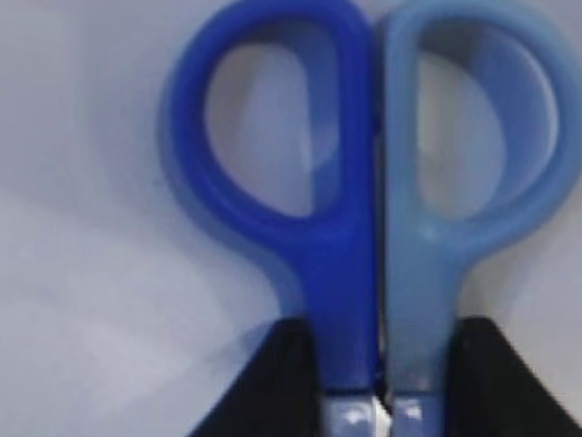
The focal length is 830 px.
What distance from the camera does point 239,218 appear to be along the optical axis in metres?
0.108

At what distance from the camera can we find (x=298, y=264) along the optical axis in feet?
0.357

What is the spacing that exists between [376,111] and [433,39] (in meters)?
0.012

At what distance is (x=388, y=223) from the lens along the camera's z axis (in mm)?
106

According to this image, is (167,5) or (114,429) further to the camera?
(114,429)

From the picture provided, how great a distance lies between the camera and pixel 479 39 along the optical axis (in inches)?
4.12

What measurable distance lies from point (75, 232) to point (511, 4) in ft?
0.213

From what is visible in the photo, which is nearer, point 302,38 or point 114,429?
point 302,38

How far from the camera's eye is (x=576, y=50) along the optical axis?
104 millimetres

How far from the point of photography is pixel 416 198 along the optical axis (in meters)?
0.106

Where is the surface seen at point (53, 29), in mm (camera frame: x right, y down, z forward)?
(-30, -24, 108)

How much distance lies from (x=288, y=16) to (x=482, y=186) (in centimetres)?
3.5

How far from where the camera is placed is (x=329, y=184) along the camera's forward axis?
112 millimetres

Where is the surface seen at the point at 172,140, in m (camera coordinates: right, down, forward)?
(-0.015, -0.010, 0.108)

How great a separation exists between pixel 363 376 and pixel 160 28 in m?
0.053

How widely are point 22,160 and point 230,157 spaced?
27 millimetres

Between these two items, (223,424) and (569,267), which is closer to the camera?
(223,424)

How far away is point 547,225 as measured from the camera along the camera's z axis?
113 millimetres

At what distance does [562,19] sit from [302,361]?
54 millimetres

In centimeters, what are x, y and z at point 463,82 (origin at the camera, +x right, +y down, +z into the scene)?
(2.3, -1.8, 10.8)

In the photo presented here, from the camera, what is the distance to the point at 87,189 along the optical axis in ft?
0.378
